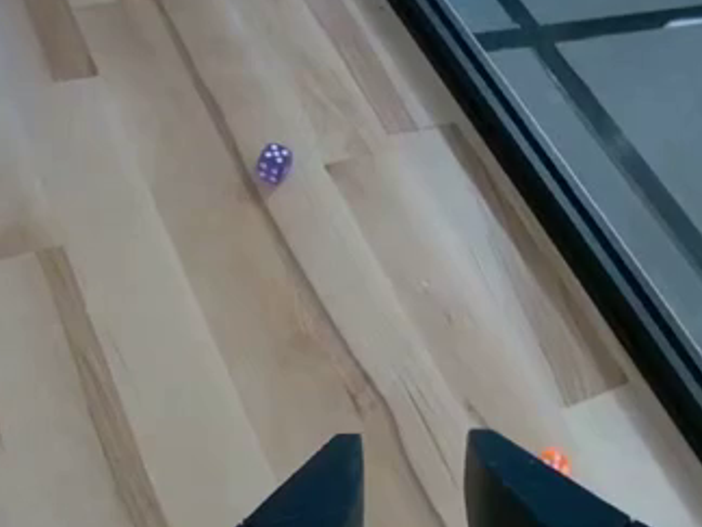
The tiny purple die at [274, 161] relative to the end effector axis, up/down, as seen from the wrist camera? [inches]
up by 0.9 inches
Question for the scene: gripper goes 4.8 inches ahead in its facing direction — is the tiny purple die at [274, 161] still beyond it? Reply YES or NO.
YES
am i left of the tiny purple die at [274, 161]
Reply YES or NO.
NO
